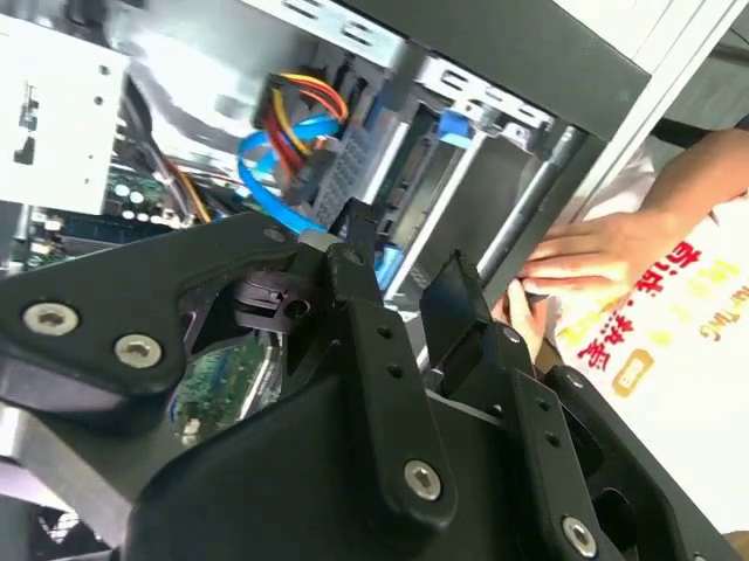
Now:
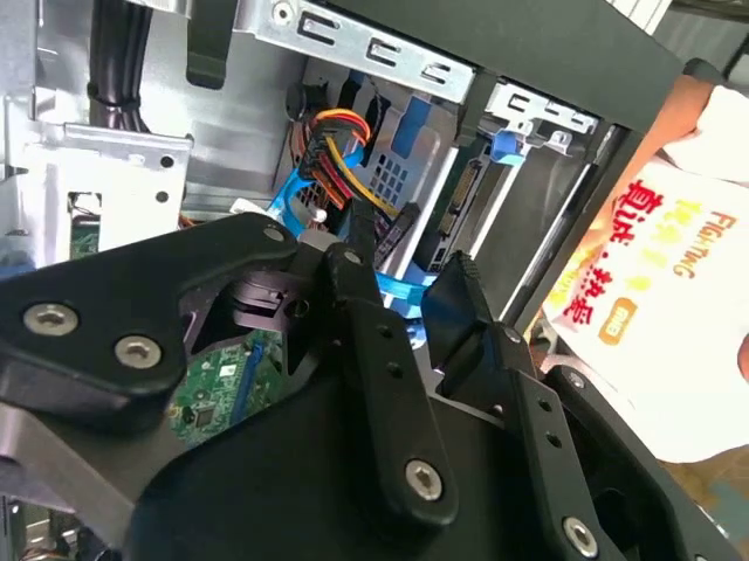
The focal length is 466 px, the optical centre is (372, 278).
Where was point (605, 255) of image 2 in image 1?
[630, 303]
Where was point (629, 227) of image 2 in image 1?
[659, 278]
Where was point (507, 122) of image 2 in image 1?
[451, 101]
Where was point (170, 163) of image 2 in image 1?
[106, 71]
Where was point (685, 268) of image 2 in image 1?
[712, 330]
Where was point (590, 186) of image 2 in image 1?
[547, 184]
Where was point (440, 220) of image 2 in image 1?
[389, 193]
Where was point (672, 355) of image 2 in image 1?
[685, 418]
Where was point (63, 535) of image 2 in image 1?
hidden
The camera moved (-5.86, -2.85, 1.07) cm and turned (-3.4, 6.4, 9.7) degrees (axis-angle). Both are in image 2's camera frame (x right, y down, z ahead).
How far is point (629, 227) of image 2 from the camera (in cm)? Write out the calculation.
Match in image 1: (659, 278)
Lens distortion: small
With the camera's turn undone = (659, 278) rotated by (3.4, -6.4, -9.7) degrees = (587, 210)
Disparity in x = 587 - 629 = -42 px
Pixels from centre = 587 - 372 = 215 px
Depth = (focal length * move right - pixels from centre * move ahead) / disparity = (466 * (-5.86) - 215 * 1.07) / (-42) = (-2730.76 - 230.05) / (-42) = -2960.81 / (-42) = 70.5 cm
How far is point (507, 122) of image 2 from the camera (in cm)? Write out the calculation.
Match in image 1: (451, 101)
Lens distortion: small
With the camera's turn undone = (451, 101) rotated by (3.4, -6.4, -9.7) degrees = (366, 64)
Disparity in x = 366 - 507 = -141 px
Pixels from centre = 366 - 372 = -6 px
Depth = (focal length * move right - pixels from centre * move ahead) / disparity = (466 * (-5.86) - (-6) * 1.07) / (-141) = (-2730.76 - (-6.42)) / (-141) = -2724.34 / (-141) = 19.3 cm
